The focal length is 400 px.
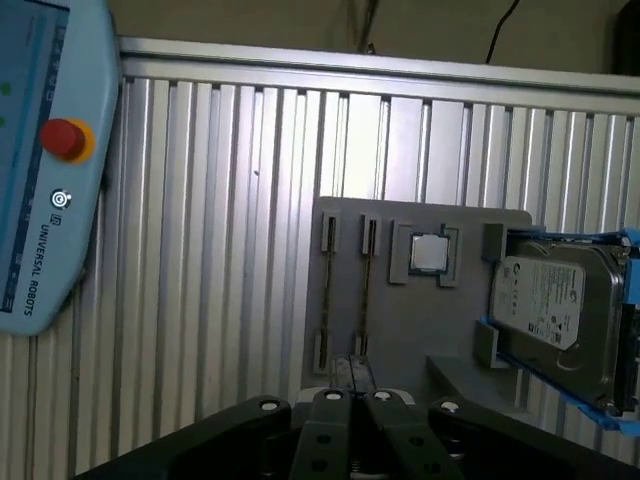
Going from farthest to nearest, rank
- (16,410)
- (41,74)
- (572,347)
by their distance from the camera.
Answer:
1. (16,410)
2. (41,74)
3. (572,347)

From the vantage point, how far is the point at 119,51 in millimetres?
362

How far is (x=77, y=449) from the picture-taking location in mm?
375

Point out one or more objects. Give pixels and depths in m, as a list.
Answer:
- hard drive [545,301]: 0.289 m
- light-blue teach pendant [40,150]: 0.329 m
- square silver processor chip [430,253]: 0.359 m
- ribbed metal table [221,251]: 0.372 m
- grey holder [420,214]: 0.367 m

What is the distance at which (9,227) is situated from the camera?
33.3cm

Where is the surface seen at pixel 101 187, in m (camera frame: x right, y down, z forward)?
(-0.204, -0.053, 0.366)

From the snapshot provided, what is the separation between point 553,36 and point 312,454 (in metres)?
1.257

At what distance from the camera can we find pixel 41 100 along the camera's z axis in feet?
1.073

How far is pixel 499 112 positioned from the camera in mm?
373

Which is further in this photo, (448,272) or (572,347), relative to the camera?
(448,272)

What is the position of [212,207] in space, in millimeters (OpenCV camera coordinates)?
(-102, -35, 372)

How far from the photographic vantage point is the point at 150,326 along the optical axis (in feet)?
1.218

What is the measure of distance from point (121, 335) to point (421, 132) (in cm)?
34.4

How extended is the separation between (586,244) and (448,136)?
0.164 m

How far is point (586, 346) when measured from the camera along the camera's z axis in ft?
0.810

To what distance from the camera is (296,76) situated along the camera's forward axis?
1.205 ft

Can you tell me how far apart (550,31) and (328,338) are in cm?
108.9

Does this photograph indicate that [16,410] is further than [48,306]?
Yes
